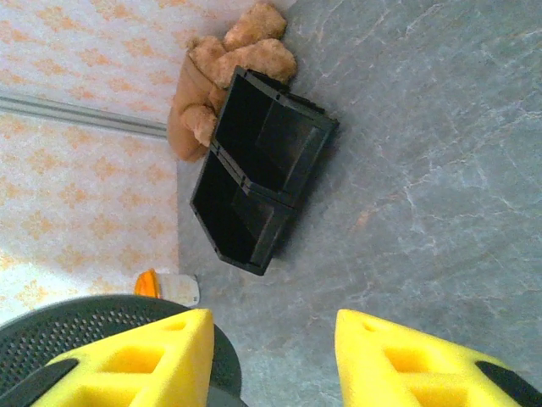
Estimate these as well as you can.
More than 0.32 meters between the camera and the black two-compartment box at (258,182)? yes
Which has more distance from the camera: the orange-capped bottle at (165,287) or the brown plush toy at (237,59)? the orange-capped bottle
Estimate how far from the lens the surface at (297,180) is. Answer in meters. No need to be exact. 0.42 meters
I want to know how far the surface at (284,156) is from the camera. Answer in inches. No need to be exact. 19 inches
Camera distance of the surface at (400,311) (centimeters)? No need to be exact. 34 centimeters
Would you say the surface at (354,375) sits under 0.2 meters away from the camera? yes
